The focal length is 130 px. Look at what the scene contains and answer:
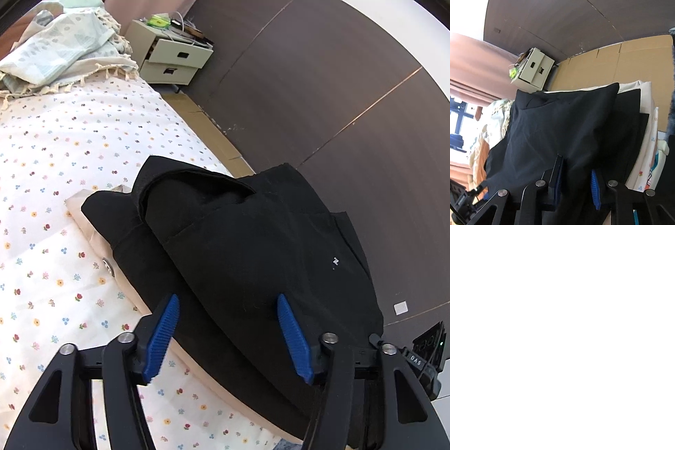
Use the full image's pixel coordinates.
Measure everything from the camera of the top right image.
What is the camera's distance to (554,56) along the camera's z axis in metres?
1.48

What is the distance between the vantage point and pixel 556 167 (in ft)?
0.29

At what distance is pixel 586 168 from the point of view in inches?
3.47

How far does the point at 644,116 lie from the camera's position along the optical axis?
145 mm

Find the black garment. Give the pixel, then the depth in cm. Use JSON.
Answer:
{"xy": [557, 118], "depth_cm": 13.2}

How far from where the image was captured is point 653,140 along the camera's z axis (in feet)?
0.55

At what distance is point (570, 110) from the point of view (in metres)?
0.12

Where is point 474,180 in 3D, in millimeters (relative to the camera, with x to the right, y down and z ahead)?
(-895, 621, 882)

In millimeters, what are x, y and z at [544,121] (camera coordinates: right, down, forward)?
(-21, 10, 146)

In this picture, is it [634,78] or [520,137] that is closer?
[520,137]

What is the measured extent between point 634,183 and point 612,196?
0.381ft

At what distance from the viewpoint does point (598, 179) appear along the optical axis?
0.240ft

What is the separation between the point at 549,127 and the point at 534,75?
137.2 cm

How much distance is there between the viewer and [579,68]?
117.0 cm

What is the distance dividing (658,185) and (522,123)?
1.608 ft

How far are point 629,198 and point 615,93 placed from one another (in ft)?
0.28

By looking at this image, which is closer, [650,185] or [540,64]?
[650,185]

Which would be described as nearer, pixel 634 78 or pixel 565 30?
pixel 634 78
